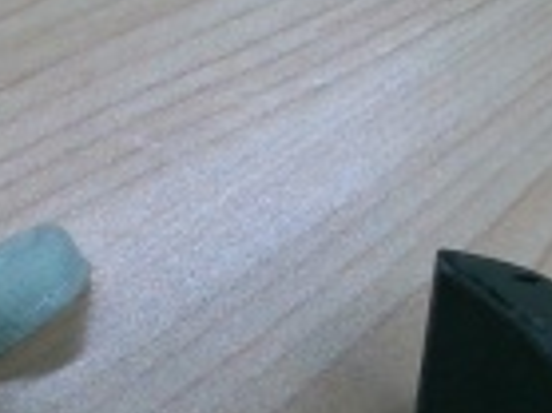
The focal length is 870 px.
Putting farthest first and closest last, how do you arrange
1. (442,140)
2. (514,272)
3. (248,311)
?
(442,140)
(248,311)
(514,272)

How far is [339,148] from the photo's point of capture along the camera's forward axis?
13.3cm

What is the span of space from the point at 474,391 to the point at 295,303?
3.5 centimetres

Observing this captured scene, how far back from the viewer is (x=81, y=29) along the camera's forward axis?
0.139 m

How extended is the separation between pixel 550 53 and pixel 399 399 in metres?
0.068

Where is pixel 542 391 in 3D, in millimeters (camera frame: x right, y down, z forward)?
(21, 15, 76)

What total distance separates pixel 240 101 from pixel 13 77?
1.39 inches

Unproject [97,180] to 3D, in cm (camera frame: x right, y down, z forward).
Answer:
(-2.6, -0.4, 12.3)

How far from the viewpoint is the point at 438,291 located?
0.092 m

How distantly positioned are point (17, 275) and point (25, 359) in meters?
0.011

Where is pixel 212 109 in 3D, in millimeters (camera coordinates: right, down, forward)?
(-10, -15, 133)

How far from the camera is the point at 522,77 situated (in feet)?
0.481

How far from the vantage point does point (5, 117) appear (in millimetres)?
126

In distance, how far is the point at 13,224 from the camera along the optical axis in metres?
0.116

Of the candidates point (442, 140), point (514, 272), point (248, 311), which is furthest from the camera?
point (442, 140)

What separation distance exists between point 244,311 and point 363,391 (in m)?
0.018

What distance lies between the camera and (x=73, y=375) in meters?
0.106

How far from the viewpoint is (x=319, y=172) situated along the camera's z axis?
0.426 ft

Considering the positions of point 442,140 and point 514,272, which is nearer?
point 514,272

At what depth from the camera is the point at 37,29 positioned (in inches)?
5.41

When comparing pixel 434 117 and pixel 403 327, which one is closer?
pixel 403 327

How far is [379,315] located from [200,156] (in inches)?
1.35
